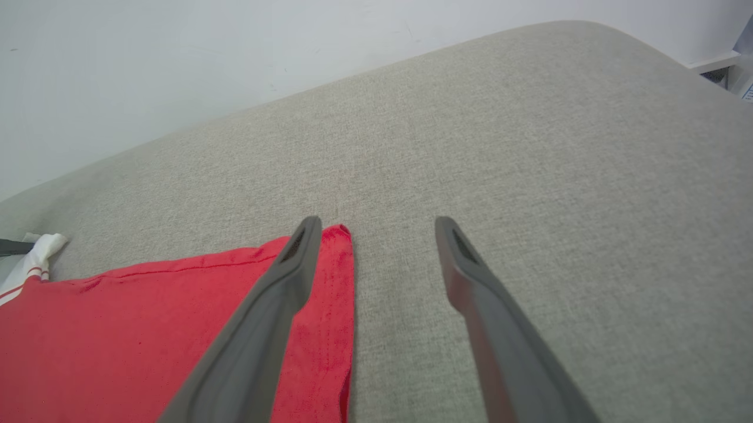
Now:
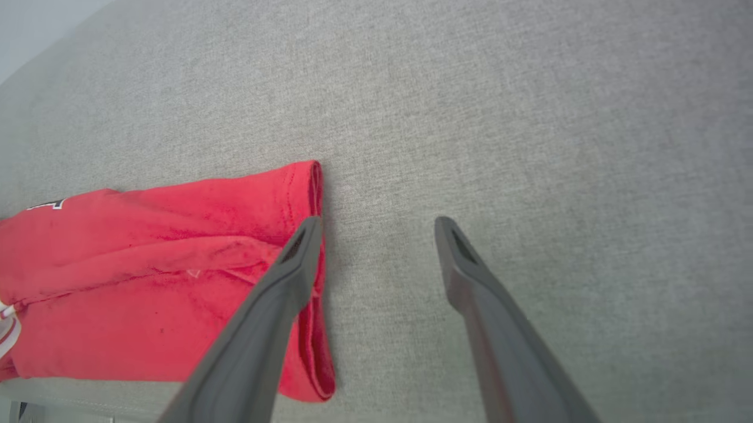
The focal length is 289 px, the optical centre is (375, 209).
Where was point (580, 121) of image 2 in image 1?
[662, 363]
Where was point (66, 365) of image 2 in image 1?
out of view
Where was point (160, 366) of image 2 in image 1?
out of view
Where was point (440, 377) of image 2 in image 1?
out of view
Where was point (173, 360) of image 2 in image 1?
out of view
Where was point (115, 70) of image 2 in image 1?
[115, 229]
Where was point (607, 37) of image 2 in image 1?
[658, 261]
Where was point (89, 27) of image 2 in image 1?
[99, 173]
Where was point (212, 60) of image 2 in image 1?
[227, 239]
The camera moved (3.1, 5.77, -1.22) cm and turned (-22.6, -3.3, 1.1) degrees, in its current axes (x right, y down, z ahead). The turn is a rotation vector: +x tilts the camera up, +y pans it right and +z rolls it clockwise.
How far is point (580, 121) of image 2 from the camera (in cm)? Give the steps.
In image 1: (662, 363)
Lens distortion: too large to triangulate
Depth ≈ 13.7 cm
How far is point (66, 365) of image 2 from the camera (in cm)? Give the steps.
In image 1: out of view, so can't triangulate
Depth ≈ 19.4 cm
